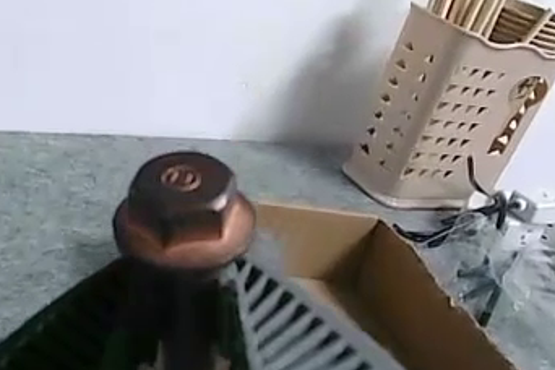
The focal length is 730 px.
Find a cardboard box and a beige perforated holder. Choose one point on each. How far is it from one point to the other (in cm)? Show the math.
Cardboard box: at (348, 255), depth ≈ 45.6 cm
Beige perforated holder: at (460, 93), depth ≈ 59.7 cm
Offset in the image plane ≈ 16.3 cm
Depth offset = 59.7 - 45.6 = 14.1 cm
Total distance = sqrt(offset in the image plane^2 + depth offset^2) = sqrt(16.3^2 + 14.1^2) = 21.6 cm
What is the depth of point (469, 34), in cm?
56.6
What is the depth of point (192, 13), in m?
0.55
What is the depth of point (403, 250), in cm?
43.2
